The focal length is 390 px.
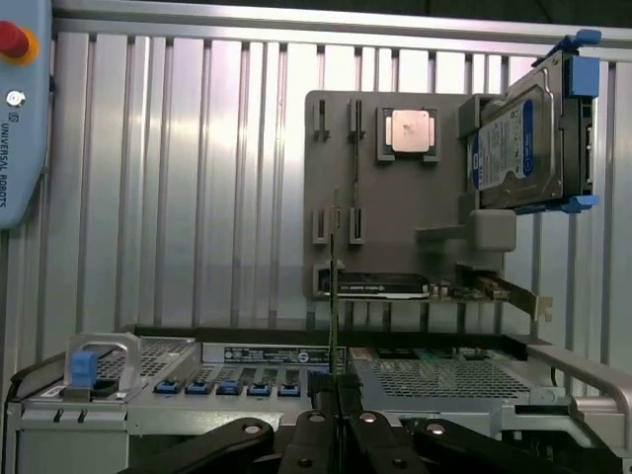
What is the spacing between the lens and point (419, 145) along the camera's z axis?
0.390 meters

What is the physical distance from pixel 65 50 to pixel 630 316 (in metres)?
0.664

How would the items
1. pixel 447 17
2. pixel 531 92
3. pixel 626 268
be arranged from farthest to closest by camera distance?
pixel 447 17 → pixel 626 268 → pixel 531 92

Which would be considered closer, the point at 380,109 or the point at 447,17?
the point at 380,109

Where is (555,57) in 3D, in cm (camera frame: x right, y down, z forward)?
(16.6, -12.7, 26.5)

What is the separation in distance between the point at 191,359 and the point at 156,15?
352 mm

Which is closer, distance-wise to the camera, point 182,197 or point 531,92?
point 531,92

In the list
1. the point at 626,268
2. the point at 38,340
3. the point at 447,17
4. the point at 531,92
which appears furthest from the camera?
the point at 447,17

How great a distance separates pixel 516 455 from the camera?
0.089 meters

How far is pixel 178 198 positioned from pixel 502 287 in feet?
1.059

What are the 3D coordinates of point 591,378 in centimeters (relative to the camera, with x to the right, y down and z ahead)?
(19.6, 9.7, 27.3)

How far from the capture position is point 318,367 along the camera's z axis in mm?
382

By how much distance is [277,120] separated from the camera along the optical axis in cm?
40.7

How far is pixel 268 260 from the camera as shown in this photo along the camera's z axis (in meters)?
0.403

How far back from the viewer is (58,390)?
25.0cm

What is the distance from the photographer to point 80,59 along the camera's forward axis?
400 millimetres

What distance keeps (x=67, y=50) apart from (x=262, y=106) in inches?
8.25

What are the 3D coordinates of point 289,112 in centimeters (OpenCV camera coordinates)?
(-2.7, -13.6, 40.7)

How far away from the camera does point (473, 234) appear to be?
0.892 feet

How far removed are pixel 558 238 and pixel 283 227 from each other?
0.296m

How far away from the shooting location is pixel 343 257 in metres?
0.398

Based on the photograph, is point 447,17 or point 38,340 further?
point 447,17

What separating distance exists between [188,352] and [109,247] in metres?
0.143
